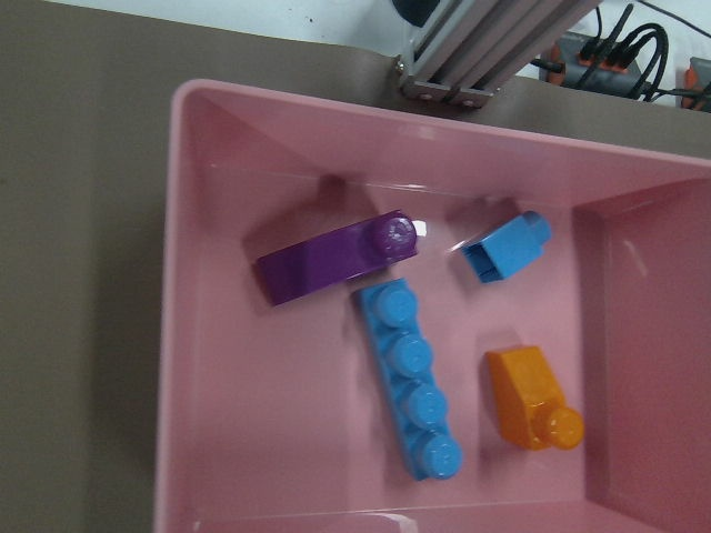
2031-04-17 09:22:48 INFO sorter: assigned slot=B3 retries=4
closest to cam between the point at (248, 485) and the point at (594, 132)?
the point at (248, 485)
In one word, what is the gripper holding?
Nothing
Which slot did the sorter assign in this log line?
Slot B3
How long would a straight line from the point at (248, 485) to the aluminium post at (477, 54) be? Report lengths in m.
Around 0.302 metres, point to point.
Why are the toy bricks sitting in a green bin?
The bin is pink, not green.
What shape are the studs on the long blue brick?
Round, like short cylinders
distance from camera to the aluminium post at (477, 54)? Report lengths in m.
That's 0.317 metres.
